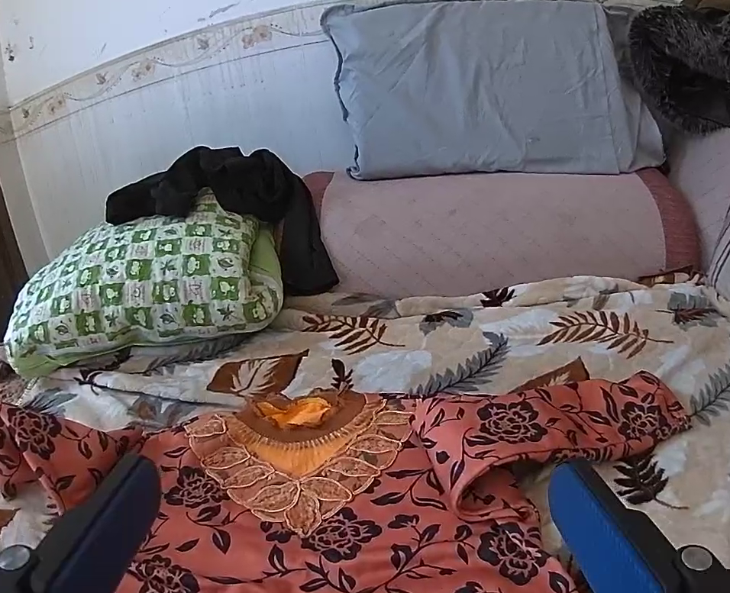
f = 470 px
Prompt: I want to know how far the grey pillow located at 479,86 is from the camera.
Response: 31.7 in

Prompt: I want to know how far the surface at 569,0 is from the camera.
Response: 29.5 in

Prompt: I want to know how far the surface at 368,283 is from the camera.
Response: 31.0 in

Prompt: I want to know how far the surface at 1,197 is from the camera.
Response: 39.6 in

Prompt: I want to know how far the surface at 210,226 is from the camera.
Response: 29.4 in

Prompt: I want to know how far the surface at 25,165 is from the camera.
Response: 42.1 in

